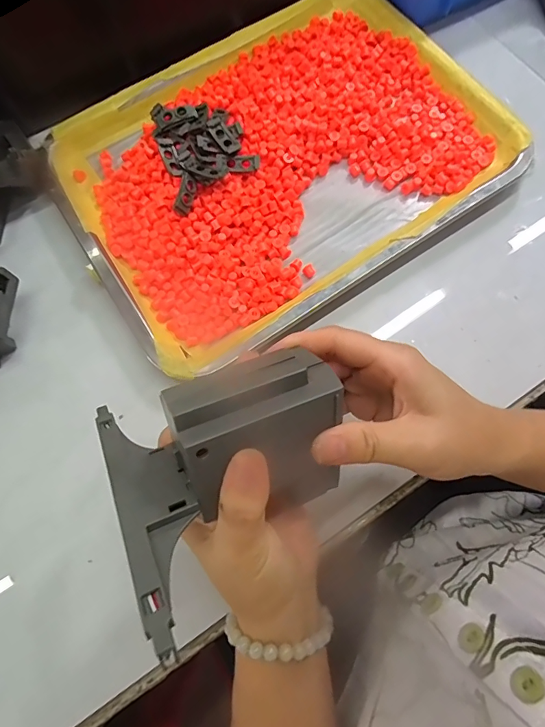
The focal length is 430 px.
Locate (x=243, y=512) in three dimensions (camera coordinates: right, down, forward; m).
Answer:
(-0.012, 0.062, 0.180)

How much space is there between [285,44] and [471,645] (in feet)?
1.55

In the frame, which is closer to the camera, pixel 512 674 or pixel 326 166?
pixel 512 674

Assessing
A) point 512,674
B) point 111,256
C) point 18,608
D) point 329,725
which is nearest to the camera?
point 512,674

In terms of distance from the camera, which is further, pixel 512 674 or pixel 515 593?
pixel 515 593

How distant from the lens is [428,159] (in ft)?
1.14

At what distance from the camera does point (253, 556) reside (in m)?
0.19

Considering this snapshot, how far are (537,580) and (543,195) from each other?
11.92 inches

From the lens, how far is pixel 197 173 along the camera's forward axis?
334 millimetres

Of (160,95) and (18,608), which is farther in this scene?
(160,95)

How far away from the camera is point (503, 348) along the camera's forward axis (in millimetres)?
314

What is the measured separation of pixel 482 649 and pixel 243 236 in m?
0.30

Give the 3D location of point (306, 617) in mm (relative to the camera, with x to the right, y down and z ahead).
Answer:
(19, 139, 239)

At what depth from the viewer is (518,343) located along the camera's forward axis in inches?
12.39

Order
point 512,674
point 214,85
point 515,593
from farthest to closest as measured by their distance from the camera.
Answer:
point 214,85
point 515,593
point 512,674

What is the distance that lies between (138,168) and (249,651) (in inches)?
13.68

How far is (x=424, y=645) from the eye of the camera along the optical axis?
22.1 centimetres

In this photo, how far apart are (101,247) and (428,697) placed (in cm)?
34.6

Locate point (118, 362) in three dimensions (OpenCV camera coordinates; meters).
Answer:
(-0.116, -0.001, 0.327)

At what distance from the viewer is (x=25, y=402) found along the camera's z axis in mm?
323

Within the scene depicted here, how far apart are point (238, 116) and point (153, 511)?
13.20 inches

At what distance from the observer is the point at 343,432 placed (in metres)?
0.20

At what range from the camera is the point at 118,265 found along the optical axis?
0.34m
